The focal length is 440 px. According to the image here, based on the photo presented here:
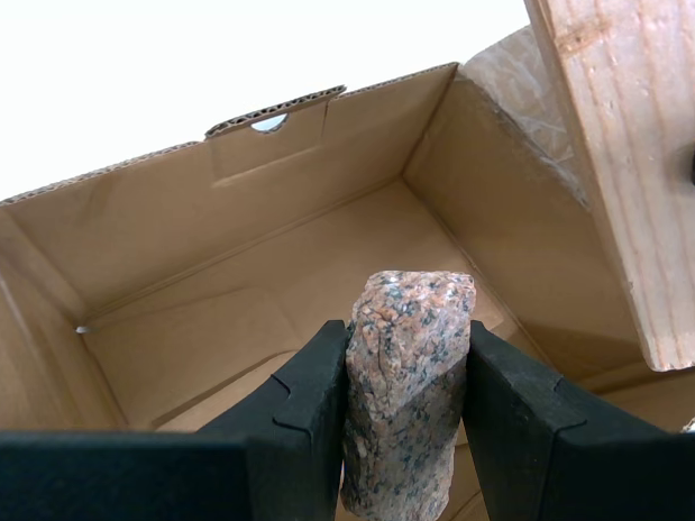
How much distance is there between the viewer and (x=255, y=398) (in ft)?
0.223

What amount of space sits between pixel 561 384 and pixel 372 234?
0.230 metres

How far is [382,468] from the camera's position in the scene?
3.46 inches

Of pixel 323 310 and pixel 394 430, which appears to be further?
pixel 323 310

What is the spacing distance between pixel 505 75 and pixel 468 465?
7.45 inches

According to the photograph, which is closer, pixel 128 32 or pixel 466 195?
pixel 466 195

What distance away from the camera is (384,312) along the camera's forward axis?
0.284 feet

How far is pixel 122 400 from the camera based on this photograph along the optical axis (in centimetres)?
22.5

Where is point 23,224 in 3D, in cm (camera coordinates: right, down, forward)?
(-12.5, -1.4, 17.5)

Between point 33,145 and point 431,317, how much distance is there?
0.297 m

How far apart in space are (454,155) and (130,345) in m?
0.213

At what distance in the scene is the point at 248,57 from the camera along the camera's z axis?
311 millimetres

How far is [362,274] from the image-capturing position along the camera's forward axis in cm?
28.2

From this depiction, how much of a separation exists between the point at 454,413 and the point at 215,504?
6.3 centimetres

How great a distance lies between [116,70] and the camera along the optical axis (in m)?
0.314

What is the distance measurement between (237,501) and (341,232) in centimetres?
25.9

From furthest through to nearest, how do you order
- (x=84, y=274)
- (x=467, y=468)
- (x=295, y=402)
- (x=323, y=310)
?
(x=323, y=310) → (x=84, y=274) → (x=467, y=468) → (x=295, y=402)

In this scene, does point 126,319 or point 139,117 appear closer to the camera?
point 126,319

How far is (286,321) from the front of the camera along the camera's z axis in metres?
0.259

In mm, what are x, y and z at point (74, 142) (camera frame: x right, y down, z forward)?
(-170, -74, 285)

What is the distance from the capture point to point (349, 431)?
0.089 meters

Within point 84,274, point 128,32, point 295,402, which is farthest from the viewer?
point 128,32

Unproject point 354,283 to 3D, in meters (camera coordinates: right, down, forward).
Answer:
(0.004, 0.014, 0.279)
